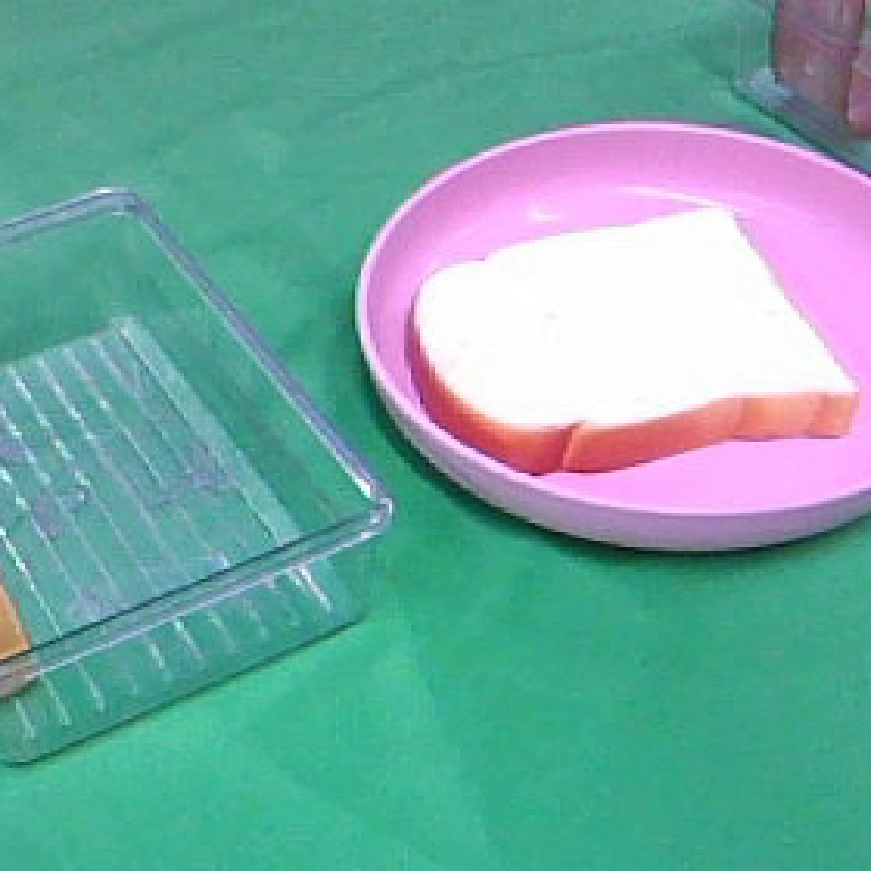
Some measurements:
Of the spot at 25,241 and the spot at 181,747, the spot at 181,747 is lower.
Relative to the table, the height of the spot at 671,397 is 1 inch.
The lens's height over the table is 14 inches.
